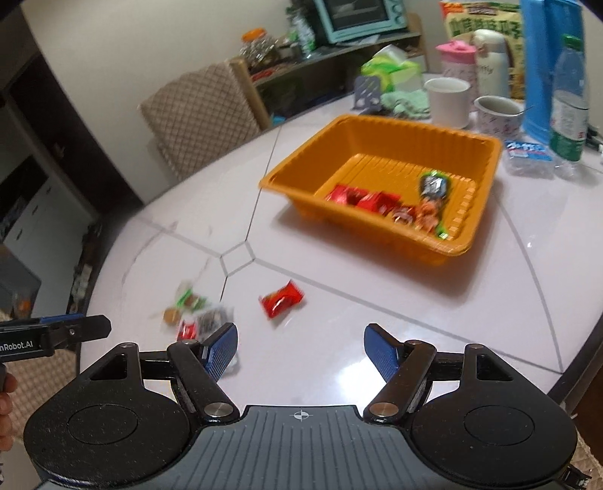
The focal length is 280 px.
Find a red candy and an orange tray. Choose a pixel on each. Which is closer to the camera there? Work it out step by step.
Red candy: at (281, 300), depth ≈ 30.4 cm
Orange tray: at (373, 153), depth ≈ 43.6 cm
Depths: 30.4 < 43.6
Answer: red candy
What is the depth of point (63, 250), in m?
1.933
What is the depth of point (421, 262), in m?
0.297
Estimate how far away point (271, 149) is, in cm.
58.2
